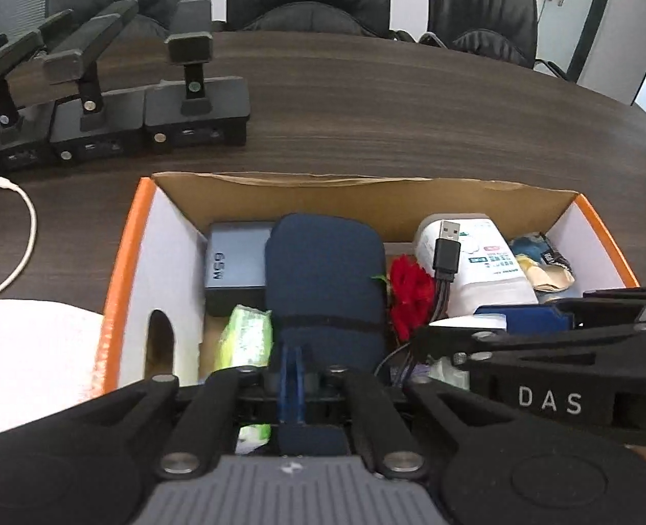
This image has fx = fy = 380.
Guess how far the spot at (x=282, y=109) is from the lens. Tell me briefly.
Around 0.403 m.
Depth reading at the dark navy pouch? Answer in a sentence. It may not be in the frame, in which case answer 'N/A'.
That's 0.198 m.
Find an orange-edged cardboard box and give the pixel. It may not be in the frame, in which case answer 'N/A'.
(x=125, y=271)
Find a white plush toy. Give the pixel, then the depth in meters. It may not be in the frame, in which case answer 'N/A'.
N/A
how far away is the dark wooden table seen at (x=397, y=117) from the spot at (x=145, y=77)
Tell me briefly. It may not be in the frame, in which case answer 'N/A'.
approx 0.336 m
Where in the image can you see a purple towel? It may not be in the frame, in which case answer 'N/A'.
N/A
Where in the image do you see a USB plug, and how far from the camera (in meters)? It may not be in the frame, in which case answer 'N/A'.
(x=448, y=246), 0.209 m
